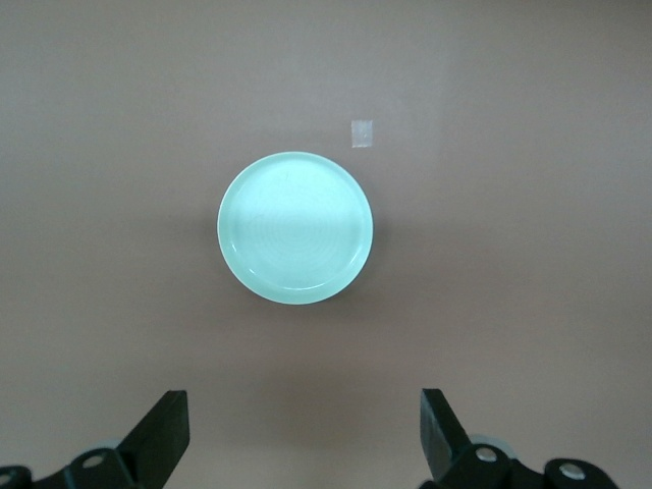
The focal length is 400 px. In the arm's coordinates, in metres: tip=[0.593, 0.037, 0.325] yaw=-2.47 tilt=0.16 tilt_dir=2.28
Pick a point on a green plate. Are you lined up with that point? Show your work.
Green plate: pixel (295, 223)
Spot straight below the gripper: (318, 232)
Gap right in the image ≈ -0.027 m
Gap up in the image ≈ 0.011 m
Image right, in the arm's axes = (cos(yaw), sin(yaw)) = (cos(-2.47), sin(-2.47)) = (-0.783, -0.622)
Image up, in the arm's axes = (-sin(yaw), cos(yaw)) = (0.622, -0.783)
Move = gap right · image right + gap up · image up = -0.027 · (-0.783, -0.622) + 0.011 · (0.622, -0.783) = (0.028, 0.008) m
Goal = tip + move = (0.593, 0.037) + (0.028, 0.008) = (0.621, 0.045) m
Distance to move = √(0.028² + 0.008²) = 0.029 m
Lined up (within 0.02 m)? 0.029 ≥ 0.02, so no
